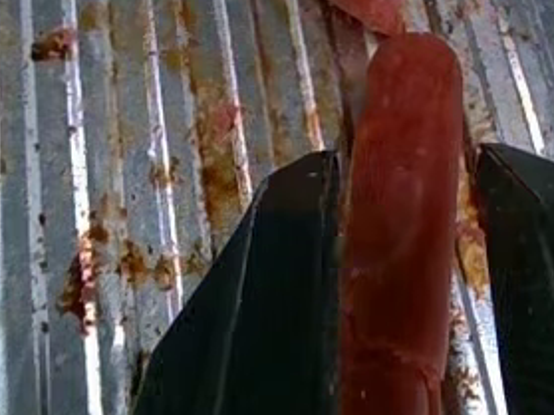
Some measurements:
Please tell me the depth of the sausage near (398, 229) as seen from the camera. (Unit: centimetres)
9.7 centimetres
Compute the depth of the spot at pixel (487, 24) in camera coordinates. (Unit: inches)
6.0 inches
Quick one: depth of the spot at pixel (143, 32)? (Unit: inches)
5.8 inches
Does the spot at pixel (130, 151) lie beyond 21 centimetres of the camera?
no
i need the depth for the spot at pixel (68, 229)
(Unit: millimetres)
138 millimetres
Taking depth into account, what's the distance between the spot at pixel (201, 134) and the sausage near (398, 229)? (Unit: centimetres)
5.5 centimetres
